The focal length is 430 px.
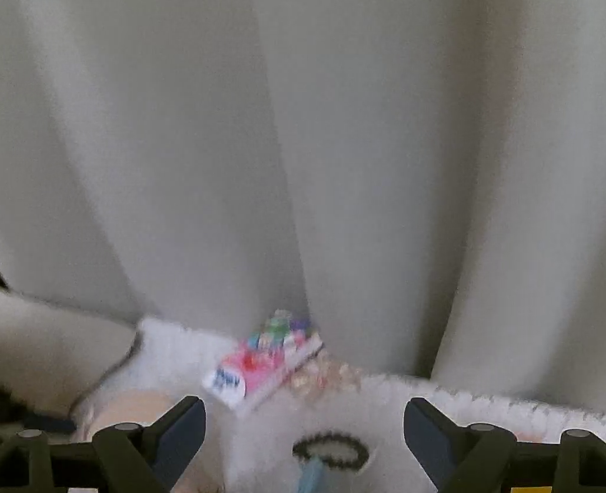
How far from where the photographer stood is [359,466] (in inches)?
12.45

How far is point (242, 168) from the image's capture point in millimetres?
337

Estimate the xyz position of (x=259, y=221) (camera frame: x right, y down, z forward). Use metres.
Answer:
(-0.036, -0.021, 0.364)

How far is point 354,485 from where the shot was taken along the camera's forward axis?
30.3cm

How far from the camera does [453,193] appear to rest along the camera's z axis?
11.34 inches

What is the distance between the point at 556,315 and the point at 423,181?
0.486 ft

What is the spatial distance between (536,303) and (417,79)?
184 millimetres

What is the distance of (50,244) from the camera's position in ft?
1.324

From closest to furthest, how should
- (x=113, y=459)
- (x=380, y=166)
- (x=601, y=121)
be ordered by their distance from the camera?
(x=113, y=459) → (x=601, y=121) → (x=380, y=166)

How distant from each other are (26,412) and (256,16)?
0.396 m

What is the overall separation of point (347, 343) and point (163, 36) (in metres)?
0.308

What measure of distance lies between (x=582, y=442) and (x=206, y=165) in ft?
1.054

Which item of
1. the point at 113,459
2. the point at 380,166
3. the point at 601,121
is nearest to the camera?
the point at 113,459

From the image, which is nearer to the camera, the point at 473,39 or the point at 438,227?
the point at 473,39

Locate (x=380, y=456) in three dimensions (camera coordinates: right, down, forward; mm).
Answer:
(63, 167, 324)

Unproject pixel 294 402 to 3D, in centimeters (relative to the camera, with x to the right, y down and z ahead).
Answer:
(-0.8, 14.1, 38.4)

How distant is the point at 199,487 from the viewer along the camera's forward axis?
29.9cm

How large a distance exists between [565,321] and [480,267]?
0.279 feet

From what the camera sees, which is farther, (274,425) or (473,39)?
(274,425)

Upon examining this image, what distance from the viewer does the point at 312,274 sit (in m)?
0.373

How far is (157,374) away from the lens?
0.426 metres

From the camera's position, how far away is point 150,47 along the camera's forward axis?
28.9cm

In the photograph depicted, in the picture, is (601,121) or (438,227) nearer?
(601,121)
